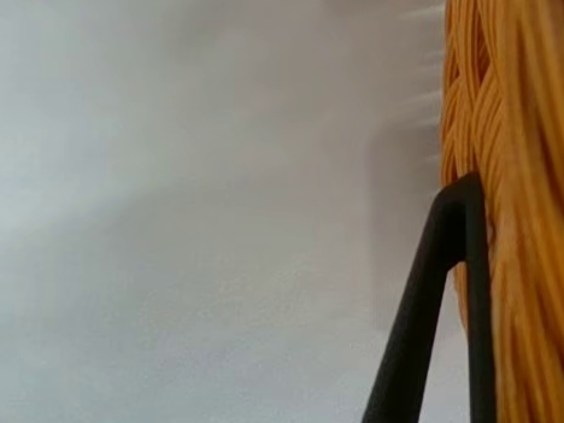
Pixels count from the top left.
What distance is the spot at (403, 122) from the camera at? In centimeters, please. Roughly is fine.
The camera is 16 centimeters from the spot at (403, 122).
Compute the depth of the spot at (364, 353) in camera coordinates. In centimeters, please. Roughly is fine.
The depth is 18 centimeters.
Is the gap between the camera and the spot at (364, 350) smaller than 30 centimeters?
Yes
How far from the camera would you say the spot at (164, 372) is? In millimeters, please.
The spot at (164, 372) sits about 172 millimeters away.
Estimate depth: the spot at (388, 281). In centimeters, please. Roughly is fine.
The camera is 17 centimeters from the spot at (388, 281).
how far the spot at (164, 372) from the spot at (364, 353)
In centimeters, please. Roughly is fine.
They're about 4 centimeters apart.
